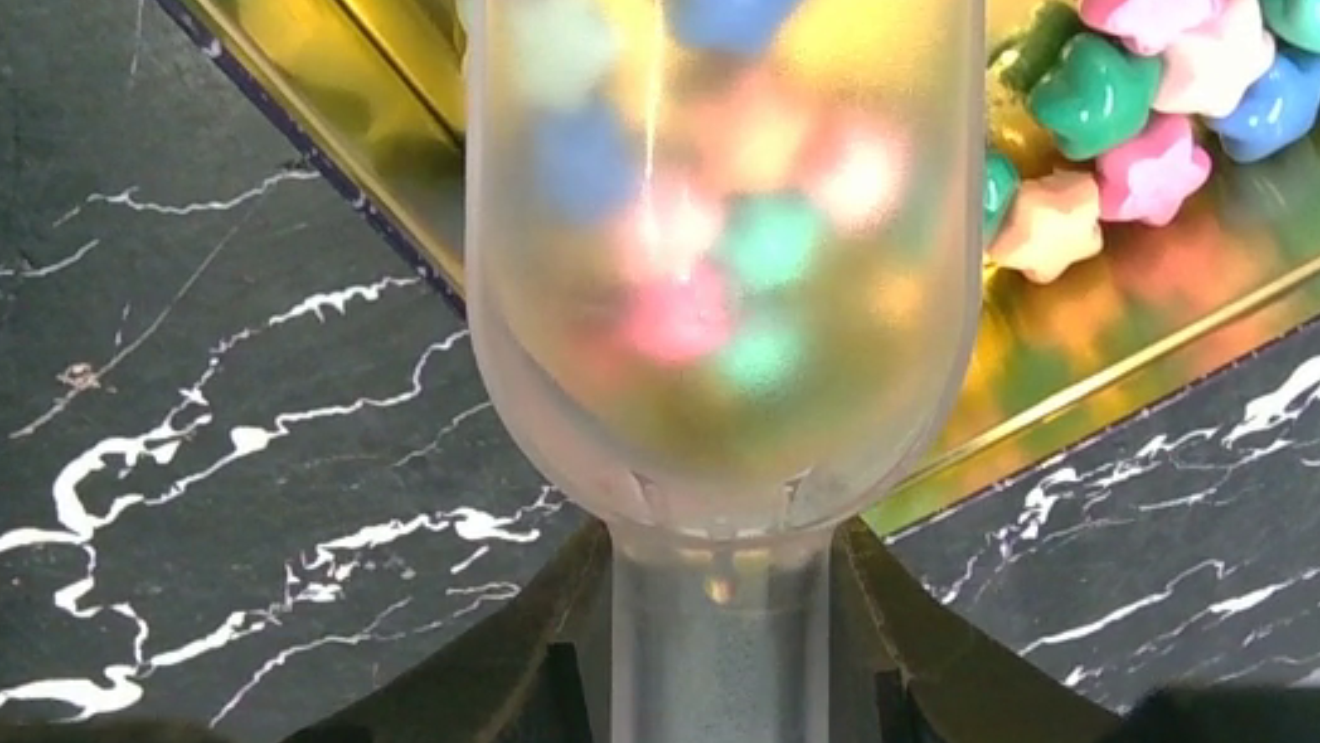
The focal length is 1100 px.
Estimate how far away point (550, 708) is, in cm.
8.3
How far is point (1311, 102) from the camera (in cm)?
20.9
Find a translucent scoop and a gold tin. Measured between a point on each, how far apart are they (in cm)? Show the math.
Translucent scoop: at (724, 6), depth ≈ 10.8 cm
Gold tin: at (1212, 306), depth ≈ 20.8 cm
Gap across the image ≈ 9.5 cm
Depth gap = 20.8 - 10.8 = 10.0 cm
Distance = √(gap across the image² + depth gap²) = √(9.5² + 10.0²) = 13.8 cm
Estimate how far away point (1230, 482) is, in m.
0.343
